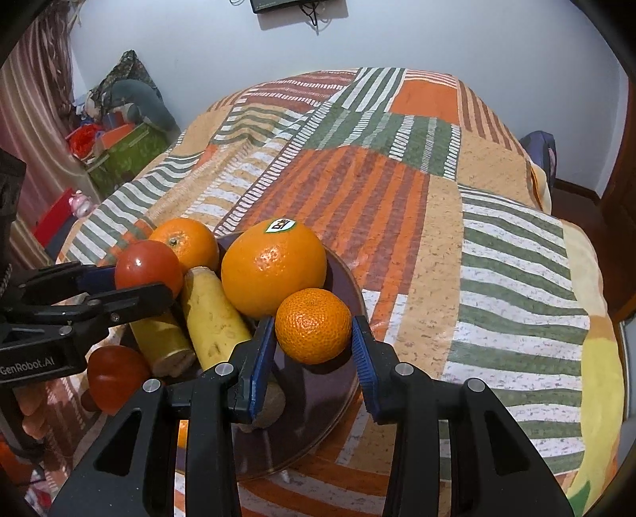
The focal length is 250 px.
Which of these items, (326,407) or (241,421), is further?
(326,407)

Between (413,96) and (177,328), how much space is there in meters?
0.471

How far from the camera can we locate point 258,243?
0.134m

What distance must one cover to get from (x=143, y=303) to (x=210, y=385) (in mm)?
70

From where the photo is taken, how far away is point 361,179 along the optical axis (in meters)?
0.241

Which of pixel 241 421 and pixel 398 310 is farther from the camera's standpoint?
pixel 398 310

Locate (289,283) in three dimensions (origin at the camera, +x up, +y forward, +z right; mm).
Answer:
(-10, 128, -11)

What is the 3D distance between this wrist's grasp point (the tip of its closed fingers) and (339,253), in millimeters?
70

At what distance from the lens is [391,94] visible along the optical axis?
344 millimetres

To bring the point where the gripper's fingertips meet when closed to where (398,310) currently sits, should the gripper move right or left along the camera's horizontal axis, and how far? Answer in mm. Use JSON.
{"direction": "right", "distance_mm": 52}

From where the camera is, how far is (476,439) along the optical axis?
0.040 m

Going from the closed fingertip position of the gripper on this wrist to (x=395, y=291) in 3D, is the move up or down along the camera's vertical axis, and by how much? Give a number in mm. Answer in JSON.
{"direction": "up", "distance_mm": 19}

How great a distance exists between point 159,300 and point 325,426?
10.7 cm

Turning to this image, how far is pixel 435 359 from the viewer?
12.0 centimetres

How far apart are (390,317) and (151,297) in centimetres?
13.7

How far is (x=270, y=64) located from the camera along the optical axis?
2.948 feet

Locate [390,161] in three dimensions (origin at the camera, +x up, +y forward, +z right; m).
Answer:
(0.117, 0.253, 0.091)

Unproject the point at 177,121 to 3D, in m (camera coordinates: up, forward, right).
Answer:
(0.900, 1.196, -0.839)

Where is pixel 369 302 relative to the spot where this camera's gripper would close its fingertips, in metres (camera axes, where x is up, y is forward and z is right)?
(0.013, 0.020, 0.035)

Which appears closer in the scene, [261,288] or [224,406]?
[224,406]

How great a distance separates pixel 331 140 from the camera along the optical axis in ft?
0.967

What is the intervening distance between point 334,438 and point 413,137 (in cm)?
31.7

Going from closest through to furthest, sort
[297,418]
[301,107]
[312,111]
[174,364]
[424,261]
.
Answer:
[297,418], [174,364], [424,261], [312,111], [301,107]

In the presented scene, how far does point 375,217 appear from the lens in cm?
19.9

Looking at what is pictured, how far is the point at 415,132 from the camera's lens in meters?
0.262

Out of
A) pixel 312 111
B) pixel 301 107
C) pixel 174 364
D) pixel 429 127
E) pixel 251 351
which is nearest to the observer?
pixel 251 351
